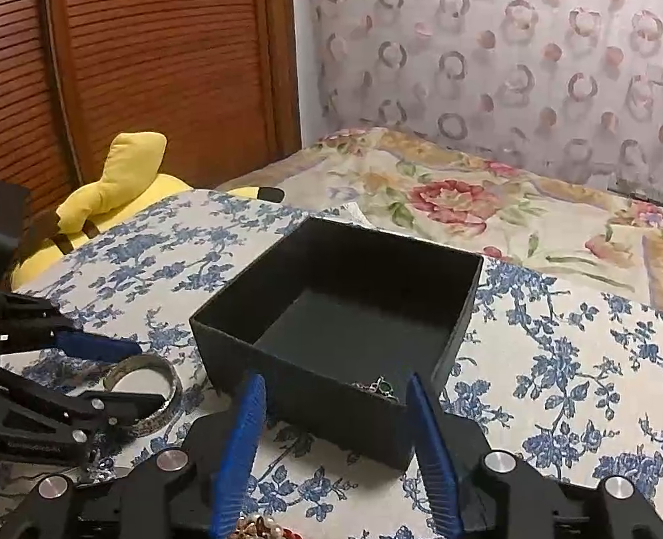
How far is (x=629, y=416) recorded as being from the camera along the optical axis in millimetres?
194

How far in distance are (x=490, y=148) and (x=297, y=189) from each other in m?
1.302

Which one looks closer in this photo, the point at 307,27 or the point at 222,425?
the point at 222,425

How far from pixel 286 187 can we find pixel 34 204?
642 millimetres

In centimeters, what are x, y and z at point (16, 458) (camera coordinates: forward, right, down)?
(12.8, -14.2, 8.3)

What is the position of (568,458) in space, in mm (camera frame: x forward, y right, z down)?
(181, 130, 103)

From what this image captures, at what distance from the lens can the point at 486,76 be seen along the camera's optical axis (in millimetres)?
1735

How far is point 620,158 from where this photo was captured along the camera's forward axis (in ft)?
5.143

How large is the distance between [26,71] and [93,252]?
605 millimetres

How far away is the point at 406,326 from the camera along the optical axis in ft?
0.913

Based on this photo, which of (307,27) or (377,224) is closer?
(377,224)

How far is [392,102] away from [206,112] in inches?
49.62

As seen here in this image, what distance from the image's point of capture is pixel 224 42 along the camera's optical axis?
1.058 meters

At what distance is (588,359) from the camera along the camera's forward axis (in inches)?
9.36

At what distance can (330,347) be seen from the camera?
0.267 metres

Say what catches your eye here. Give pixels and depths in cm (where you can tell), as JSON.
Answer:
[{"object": "yellow plush toy", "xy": [118, 191], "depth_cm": 62.5}, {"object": "black box", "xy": [311, 405], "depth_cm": 19.1}, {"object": "bangle", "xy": [167, 408]}]

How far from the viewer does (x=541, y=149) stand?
1776mm
